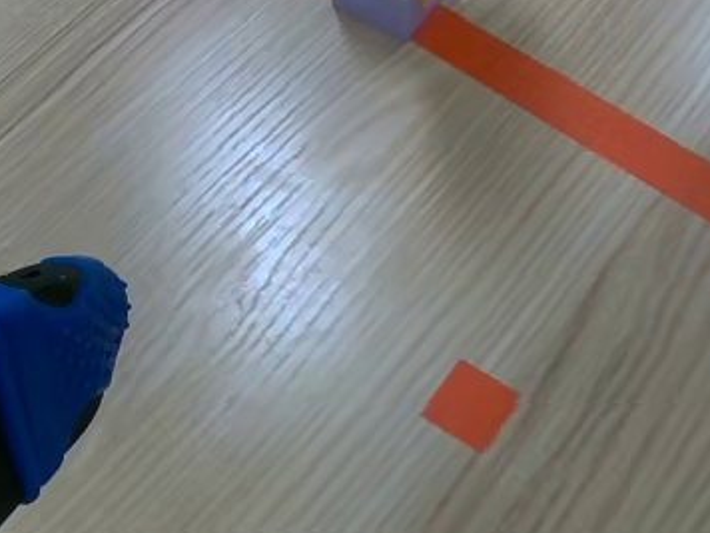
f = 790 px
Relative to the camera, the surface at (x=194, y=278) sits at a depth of two hundred thirty-five millimetres.
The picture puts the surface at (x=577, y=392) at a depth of two hundred sixteen millimetres.
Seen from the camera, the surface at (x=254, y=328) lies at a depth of two hundred twenty-seven millimetres.
